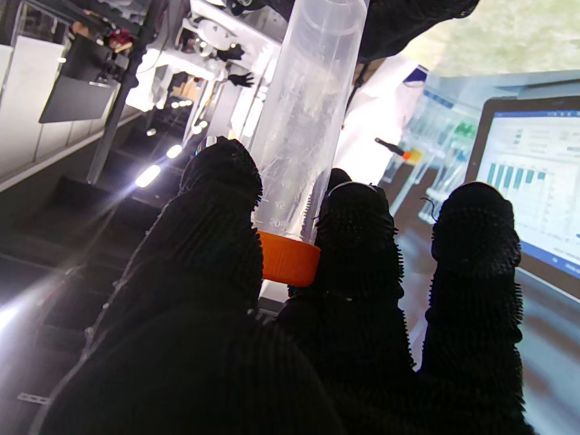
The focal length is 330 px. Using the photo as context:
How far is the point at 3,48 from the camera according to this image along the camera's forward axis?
2831 millimetres

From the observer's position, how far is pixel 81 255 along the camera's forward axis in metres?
3.913

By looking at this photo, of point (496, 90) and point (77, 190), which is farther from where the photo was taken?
point (77, 190)

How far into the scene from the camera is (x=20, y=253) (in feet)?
11.511

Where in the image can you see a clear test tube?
(307, 115)

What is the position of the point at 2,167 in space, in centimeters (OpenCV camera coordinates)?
(-302.2, -52.8, 346.9)

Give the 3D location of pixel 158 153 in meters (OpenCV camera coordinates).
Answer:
(-2.060, -1.003, 5.210)

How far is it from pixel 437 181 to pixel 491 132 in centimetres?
17.3

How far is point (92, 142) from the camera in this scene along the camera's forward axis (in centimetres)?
511.7

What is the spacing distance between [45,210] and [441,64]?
17.145ft

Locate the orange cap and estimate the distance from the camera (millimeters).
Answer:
(287, 259), 114 millimeters

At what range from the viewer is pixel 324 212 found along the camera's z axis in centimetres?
12.6

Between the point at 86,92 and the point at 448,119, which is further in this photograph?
the point at 86,92

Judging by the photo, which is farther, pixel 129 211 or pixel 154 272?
pixel 129 211

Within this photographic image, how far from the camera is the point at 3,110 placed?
3.143 metres

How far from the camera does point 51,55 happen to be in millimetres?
3506

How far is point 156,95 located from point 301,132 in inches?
82.88

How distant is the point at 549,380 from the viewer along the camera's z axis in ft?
1.715

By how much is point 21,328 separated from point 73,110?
2.616 metres
